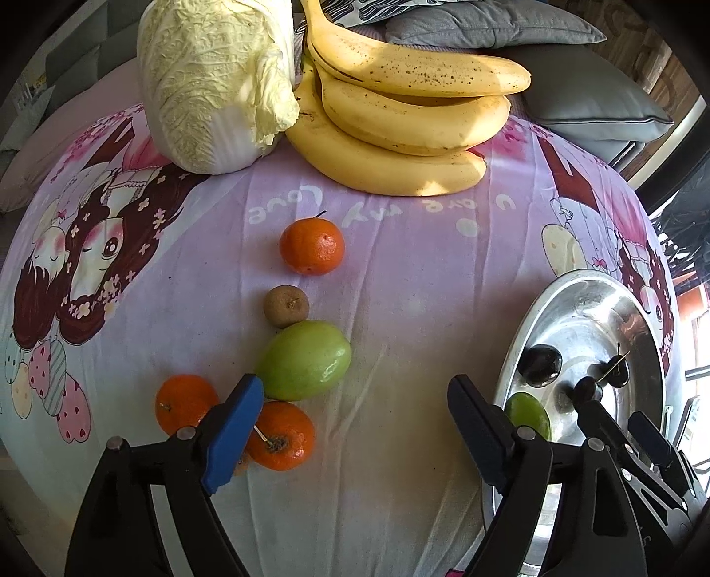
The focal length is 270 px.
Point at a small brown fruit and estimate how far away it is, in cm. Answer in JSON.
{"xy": [287, 307], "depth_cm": 14.1}
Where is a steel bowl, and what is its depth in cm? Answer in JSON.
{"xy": [588, 315], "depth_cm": 16.6}
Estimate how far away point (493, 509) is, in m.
0.099
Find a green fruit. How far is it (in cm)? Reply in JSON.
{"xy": [309, 355], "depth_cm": 12.5}
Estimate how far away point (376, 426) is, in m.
0.142
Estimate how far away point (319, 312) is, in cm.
16.1
